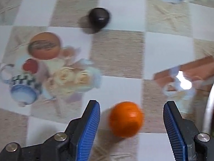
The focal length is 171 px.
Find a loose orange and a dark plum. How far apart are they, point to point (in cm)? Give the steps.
Loose orange: at (126, 119), depth ~ 15.1 cm
Dark plum: at (99, 18), depth ~ 20.1 cm
Difference across the image ~ 11.0 cm
Depth difference = 20.1 - 15.1 = 5.0 cm
Distance = sqrt(difference across the image**2 + depth difference**2) = sqrt(11.0**2 + 5.0**2) = 12.1 cm
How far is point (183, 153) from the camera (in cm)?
6.9
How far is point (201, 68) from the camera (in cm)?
20.7
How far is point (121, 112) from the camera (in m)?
0.155
